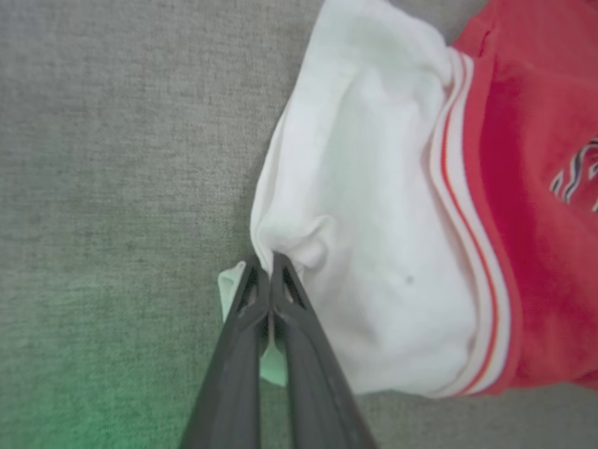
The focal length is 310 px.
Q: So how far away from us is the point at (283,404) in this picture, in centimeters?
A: 9.5 cm
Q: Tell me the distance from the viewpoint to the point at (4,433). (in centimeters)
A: 6.8 cm
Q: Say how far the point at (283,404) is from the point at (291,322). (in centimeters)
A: 4.0 cm
